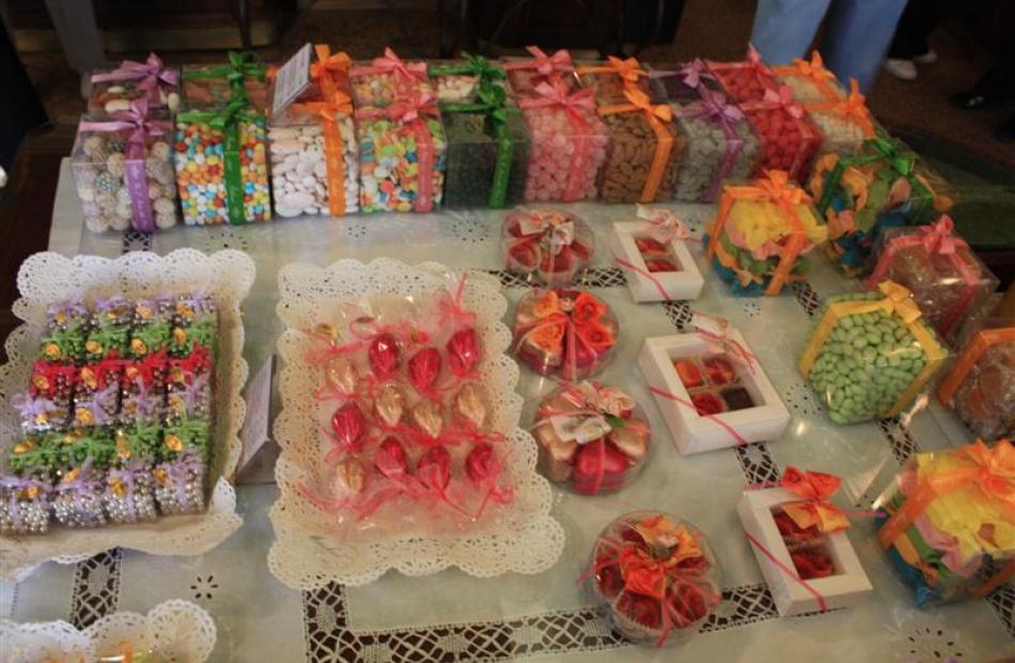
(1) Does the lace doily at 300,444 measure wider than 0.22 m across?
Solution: yes
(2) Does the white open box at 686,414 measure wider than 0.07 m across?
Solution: yes
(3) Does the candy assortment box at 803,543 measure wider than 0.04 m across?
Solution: yes
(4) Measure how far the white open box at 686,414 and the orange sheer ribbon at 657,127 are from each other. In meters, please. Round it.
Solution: distance from the white open box at 686,414 to the orange sheer ribbon at 657,127 is roughly 0.4 m
